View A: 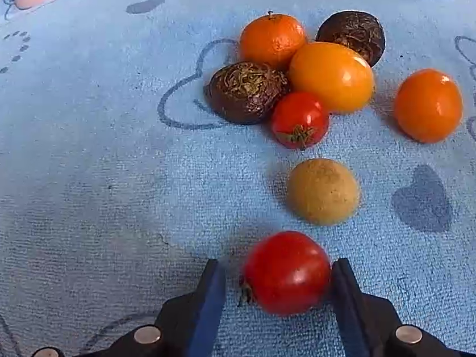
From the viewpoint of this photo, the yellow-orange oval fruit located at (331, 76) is 6.4 inches away.
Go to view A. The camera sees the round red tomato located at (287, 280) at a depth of 4.2 inches.
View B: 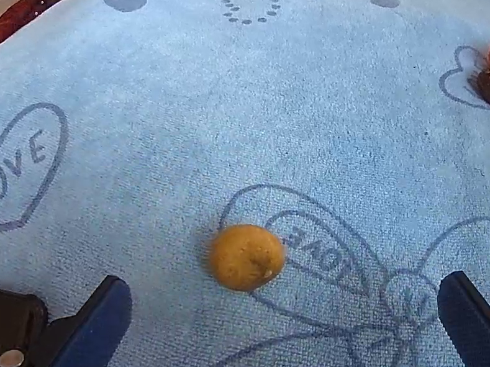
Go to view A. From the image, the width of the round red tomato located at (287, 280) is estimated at 1.1 inches.
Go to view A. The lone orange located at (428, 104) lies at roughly 6.2 inches from the camera.
